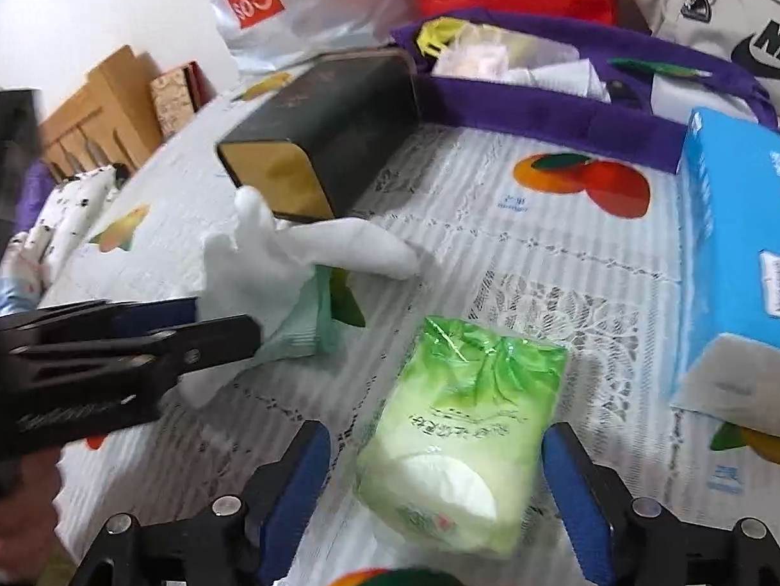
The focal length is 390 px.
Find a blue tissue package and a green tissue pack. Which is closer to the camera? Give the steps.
Blue tissue package: at (775, 317), depth ≈ 9.1 cm
Green tissue pack: at (447, 467), depth ≈ 11.4 cm
Compare the depths: 9.1 < 11.4
Closer to the camera: blue tissue package
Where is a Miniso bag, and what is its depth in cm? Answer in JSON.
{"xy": [269, 22], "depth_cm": 32.5}
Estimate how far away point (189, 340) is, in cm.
12.3
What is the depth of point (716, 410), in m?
0.122
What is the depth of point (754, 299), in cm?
9.6
